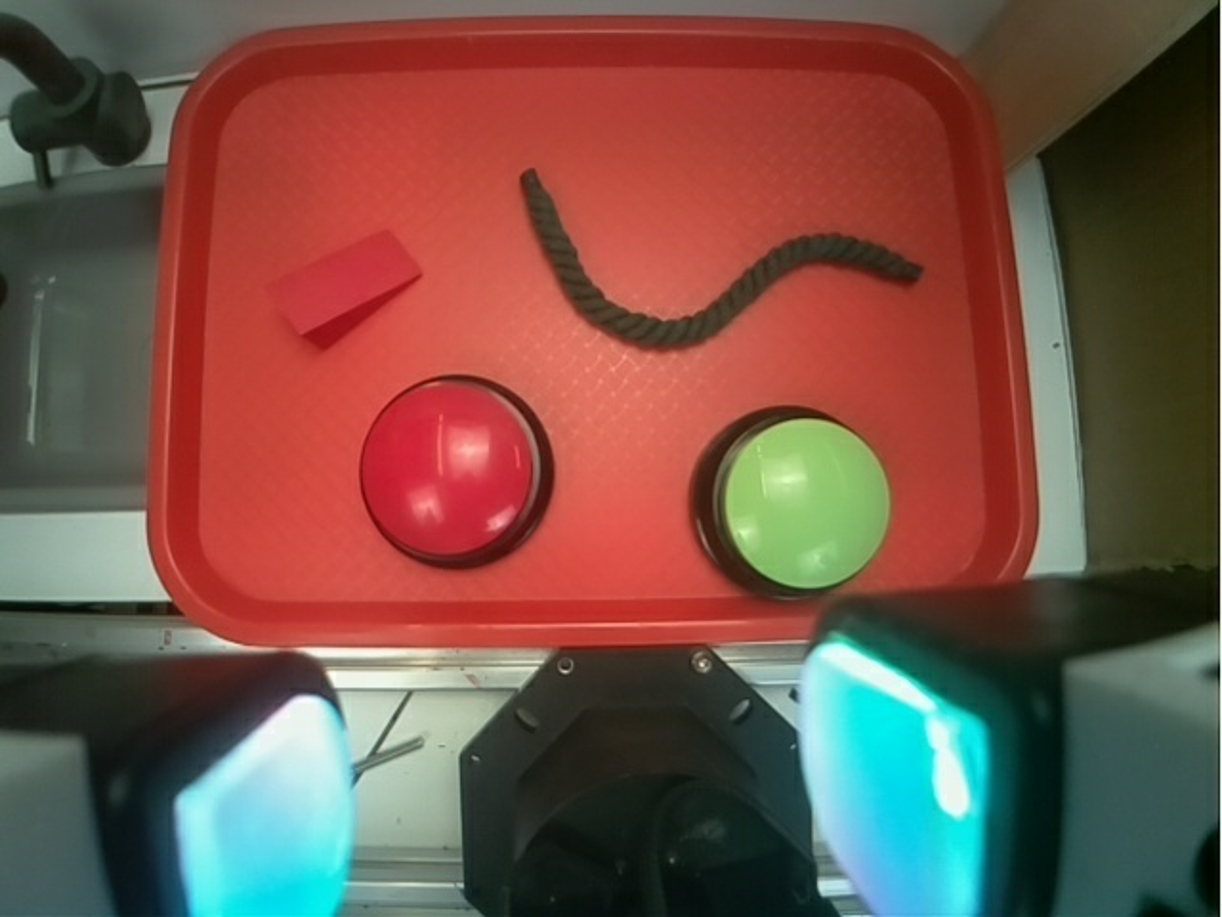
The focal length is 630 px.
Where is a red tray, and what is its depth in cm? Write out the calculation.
Location: (575, 115)
Edge pixels: (157, 333), (1020, 333)
Apparent size = 1020 - 157 = 863 px
Real size: about 40.9 cm
Distance = focal length * real size / apparent size = 630 * 40.9 / 863 = 29.9 cm
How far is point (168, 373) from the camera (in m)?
0.283
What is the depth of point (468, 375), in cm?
29.5
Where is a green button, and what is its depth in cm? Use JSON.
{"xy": [802, 501], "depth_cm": 26.5}
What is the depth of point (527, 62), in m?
0.310
